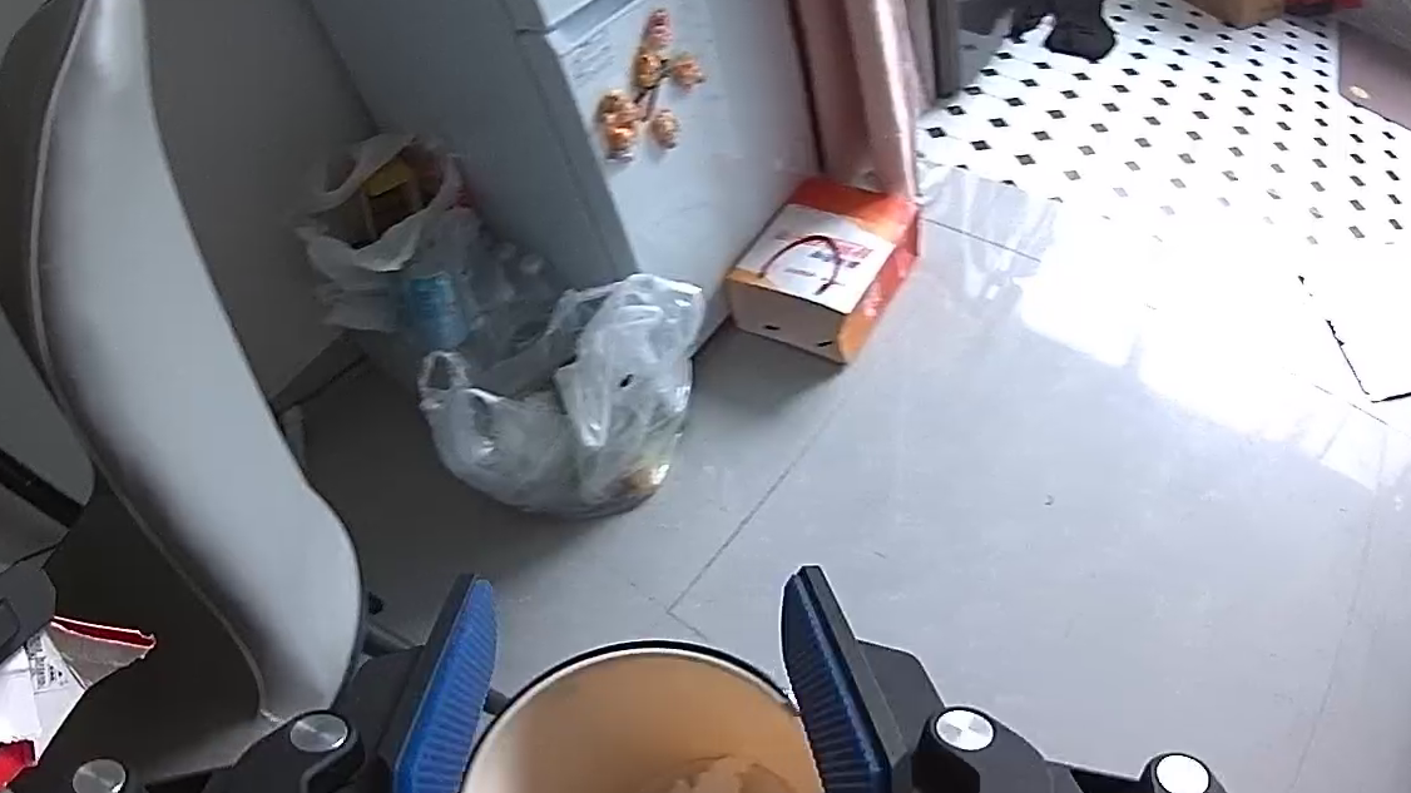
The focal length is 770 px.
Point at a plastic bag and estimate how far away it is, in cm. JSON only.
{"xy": [573, 430], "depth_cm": 94.9}
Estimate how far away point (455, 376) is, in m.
0.95
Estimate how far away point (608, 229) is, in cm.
97.1
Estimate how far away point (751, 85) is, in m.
1.03
